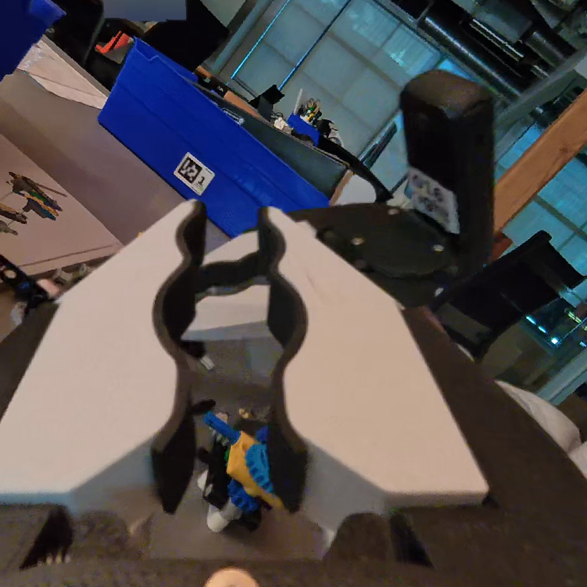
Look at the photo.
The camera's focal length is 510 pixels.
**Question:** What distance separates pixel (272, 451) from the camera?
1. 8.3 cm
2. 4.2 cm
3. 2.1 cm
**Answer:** 1

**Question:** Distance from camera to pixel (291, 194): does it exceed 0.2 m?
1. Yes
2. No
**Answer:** 1

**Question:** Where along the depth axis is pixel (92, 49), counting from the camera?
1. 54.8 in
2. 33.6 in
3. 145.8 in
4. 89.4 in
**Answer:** 4

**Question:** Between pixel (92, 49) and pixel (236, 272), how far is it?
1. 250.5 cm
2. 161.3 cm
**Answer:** 1

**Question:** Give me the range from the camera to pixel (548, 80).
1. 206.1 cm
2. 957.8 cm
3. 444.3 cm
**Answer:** 3

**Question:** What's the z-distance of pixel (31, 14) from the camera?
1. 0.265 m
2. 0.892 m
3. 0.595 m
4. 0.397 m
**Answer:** 1

